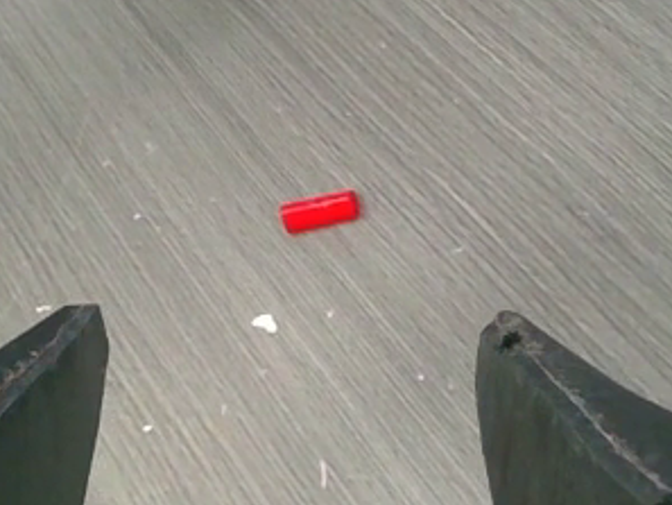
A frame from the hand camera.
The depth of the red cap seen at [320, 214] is 40cm.
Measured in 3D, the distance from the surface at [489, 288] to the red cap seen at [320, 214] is 8cm.
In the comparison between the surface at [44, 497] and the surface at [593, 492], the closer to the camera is the surface at [593, 492].
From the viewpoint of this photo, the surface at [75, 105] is 46cm away.
